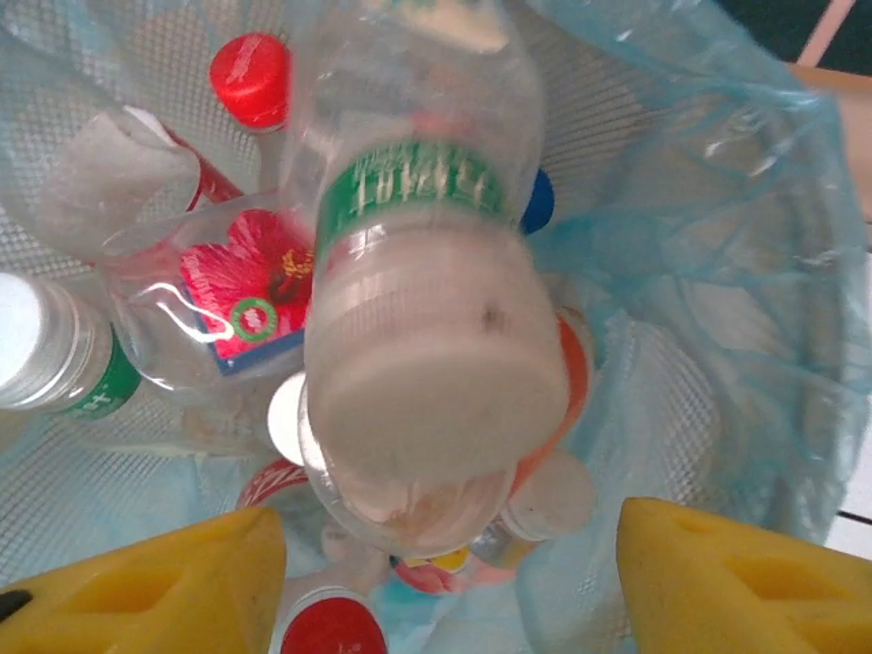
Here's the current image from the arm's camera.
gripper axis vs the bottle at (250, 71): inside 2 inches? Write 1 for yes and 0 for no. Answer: 0
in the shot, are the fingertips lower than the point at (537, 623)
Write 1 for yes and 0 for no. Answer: 0
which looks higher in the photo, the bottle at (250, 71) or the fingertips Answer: the bottle at (250, 71)
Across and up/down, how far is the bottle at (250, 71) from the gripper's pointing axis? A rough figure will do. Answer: 0.07 meters left, 0.07 meters up
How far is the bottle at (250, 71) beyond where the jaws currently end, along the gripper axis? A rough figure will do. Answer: 0.13 meters
